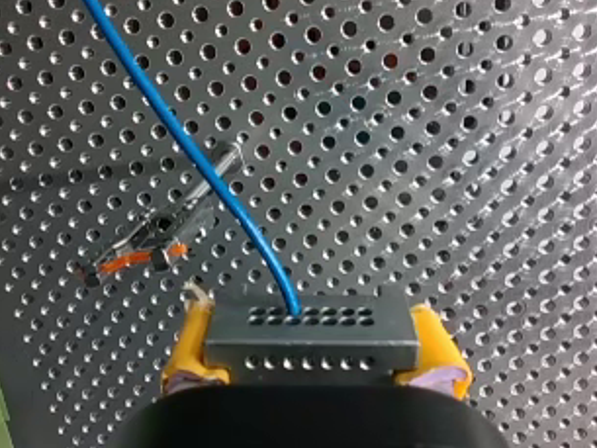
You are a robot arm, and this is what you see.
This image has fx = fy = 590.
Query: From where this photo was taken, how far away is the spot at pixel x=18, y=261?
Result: Roughly 39.1 centimetres
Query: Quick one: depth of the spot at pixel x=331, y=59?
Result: Roughly 32.5 centimetres
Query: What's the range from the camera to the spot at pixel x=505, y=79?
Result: Roughly 32.0 centimetres
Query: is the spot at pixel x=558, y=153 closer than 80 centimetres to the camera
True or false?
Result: True
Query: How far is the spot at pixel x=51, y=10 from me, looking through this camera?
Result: Roughly 33.0 centimetres
